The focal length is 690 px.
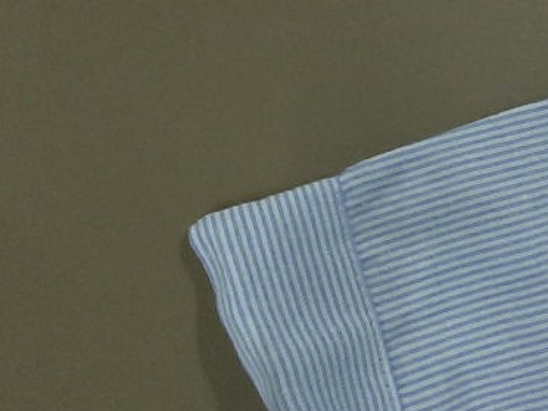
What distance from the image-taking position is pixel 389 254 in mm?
191

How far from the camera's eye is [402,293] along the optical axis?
19.0 cm

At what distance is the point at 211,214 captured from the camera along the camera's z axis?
191 mm

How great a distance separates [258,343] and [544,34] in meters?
0.124

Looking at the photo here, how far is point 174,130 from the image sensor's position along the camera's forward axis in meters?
0.194

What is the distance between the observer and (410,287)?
0.190 m

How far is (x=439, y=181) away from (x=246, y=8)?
0.075m

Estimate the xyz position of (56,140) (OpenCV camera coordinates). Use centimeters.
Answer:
(-5.8, -1.8, 19.2)

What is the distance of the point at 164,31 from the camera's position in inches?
7.67

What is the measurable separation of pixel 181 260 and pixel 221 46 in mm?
61

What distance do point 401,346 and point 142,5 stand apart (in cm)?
12.0

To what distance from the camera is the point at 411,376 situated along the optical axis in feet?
0.616

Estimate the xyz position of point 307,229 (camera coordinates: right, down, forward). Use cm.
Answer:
(0.9, 0.6, 19.0)

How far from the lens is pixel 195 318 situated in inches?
7.53

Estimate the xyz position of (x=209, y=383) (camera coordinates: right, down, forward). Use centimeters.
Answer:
(-1.7, 4.8, 19.1)

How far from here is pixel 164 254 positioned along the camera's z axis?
19.2cm

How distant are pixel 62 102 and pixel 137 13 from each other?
32mm

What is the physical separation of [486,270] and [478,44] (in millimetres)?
67
